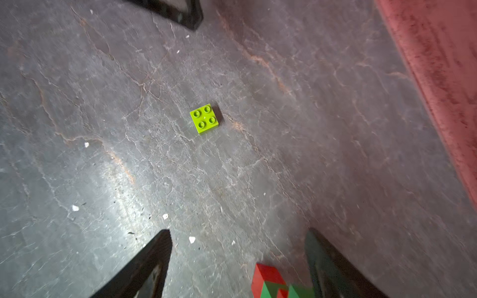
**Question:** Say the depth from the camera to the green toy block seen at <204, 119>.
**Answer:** approx. 0.241m

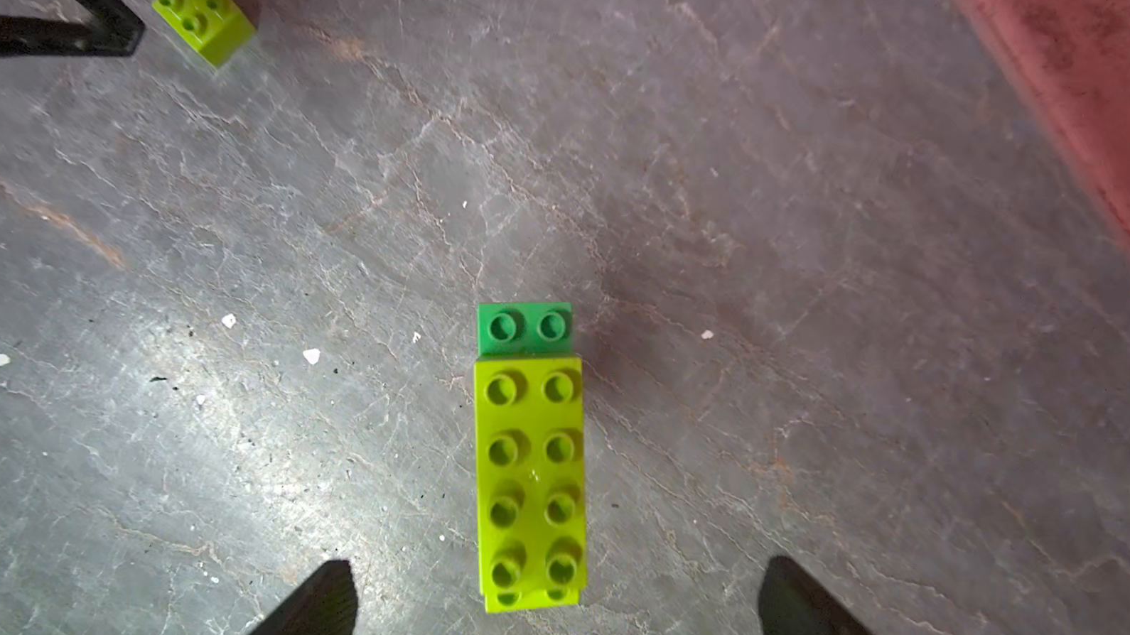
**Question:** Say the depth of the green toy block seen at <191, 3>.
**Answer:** approx. 0.252m

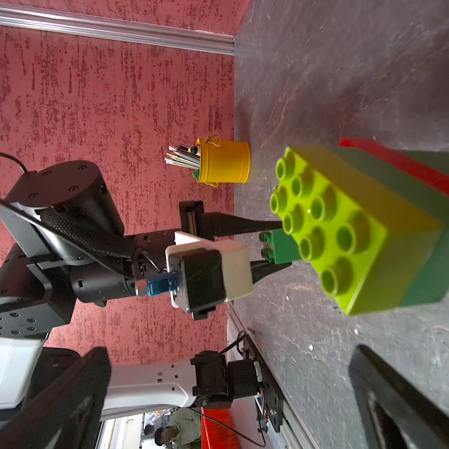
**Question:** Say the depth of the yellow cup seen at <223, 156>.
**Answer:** approx. 0.554m

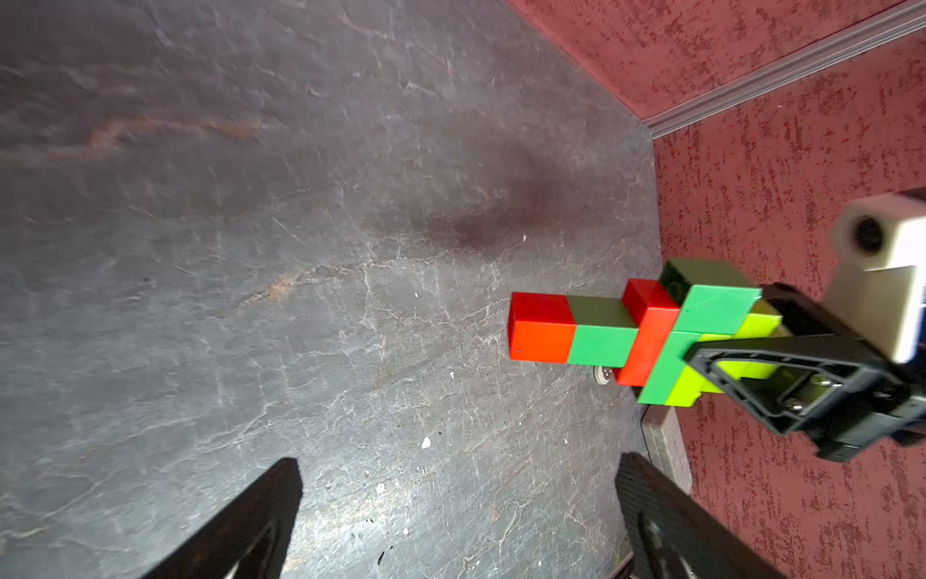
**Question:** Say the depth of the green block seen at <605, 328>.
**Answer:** approx. 0.203m

